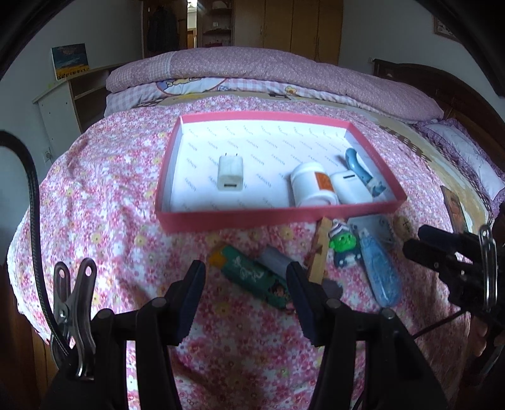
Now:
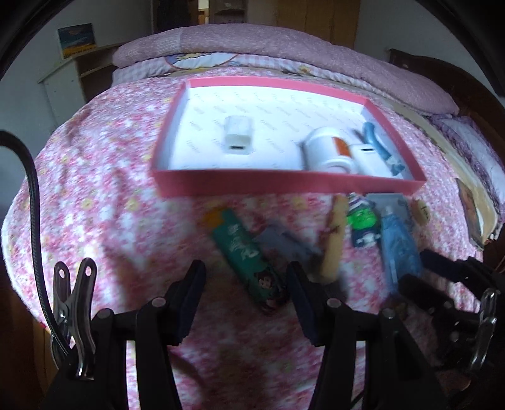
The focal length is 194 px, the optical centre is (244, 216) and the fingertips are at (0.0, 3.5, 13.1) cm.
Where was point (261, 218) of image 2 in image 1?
[255, 248]
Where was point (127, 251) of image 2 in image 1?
[139, 281]
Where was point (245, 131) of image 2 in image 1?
[237, 171]
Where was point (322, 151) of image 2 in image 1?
[306, 187]
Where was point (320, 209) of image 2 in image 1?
[306, 237]
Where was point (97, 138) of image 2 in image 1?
[100, 174]
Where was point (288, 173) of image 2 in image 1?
[276, 210]
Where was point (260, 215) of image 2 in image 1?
[254, 246]
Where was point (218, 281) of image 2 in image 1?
[222, 304]
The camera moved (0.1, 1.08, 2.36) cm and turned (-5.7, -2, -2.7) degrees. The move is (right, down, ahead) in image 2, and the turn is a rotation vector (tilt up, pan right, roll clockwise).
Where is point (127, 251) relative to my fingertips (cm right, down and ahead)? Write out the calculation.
In image 1: (139, 281)
Lens distortion: large, but it mostly cancels out here
Without the rotation = (139, 281) rotated by (5.7, 2, 2.7) degrees = (148, 255)
Shift in x = 148 - 127 = 21 px
Pixels from centre = 148 - 244 = -96 px
Depth = (focal length * move right - pixels from centre * move ahead) / shift = (194 * 0.1 - (-96) * 2.36) / 21 = (19.4 - (-226.56)) / 21 = 245.96 / 21 = 11.7 cm
Right of the camera ~ -8.2 cm
Down from the camera ~ 2.5 cm
From the fingertips = (right, down, depth) - fingertips = (-8.2, 2.5, 11.7) - (0.0, 3.5, 13.1) = (-8.2, -1.0, -1.4) cm
Between the fingers? no
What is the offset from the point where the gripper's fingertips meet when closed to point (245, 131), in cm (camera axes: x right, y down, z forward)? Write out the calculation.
In image 1: (237, 171)
Lens distortion: too large to triangulate
Depth by eye ~ 15.3 cm
Right of the camera ~ 0.1 cm
Down from the camera ~ -7.1 cm
From the fingertips = (right, down, depth) - fingertips = (0.1, -7.1, 15.3) - (0.0, 3.5, 13.1) = (0.1, -10.6, 2.2) cm
Between the fingers? no
